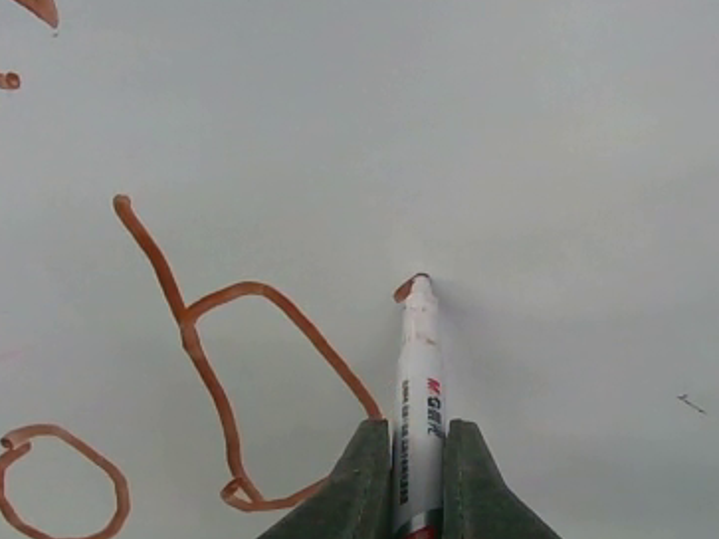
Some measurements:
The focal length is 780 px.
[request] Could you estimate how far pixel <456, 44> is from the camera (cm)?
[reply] 16.4 centimetres
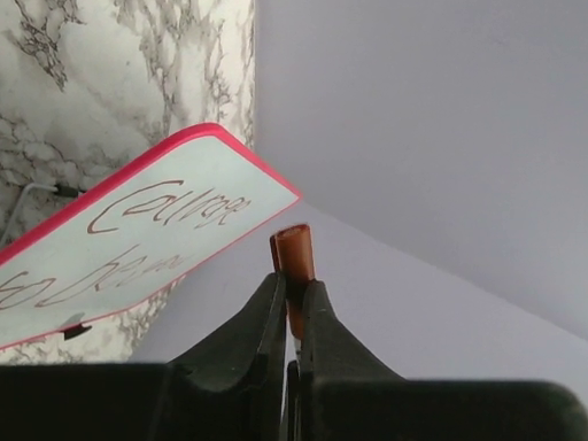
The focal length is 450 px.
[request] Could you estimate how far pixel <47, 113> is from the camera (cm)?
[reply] 38.2 centimetres
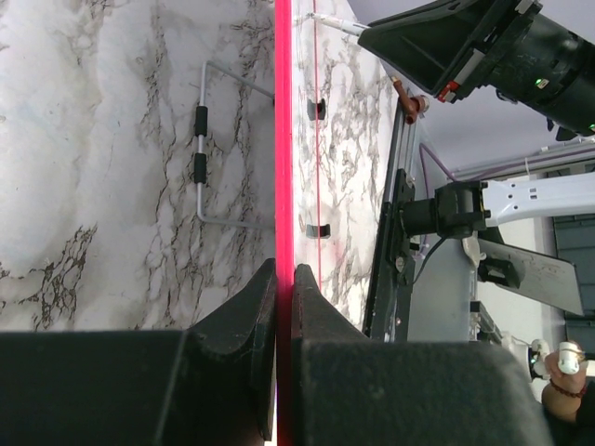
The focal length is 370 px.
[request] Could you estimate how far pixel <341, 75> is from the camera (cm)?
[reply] 56.4 centimetres
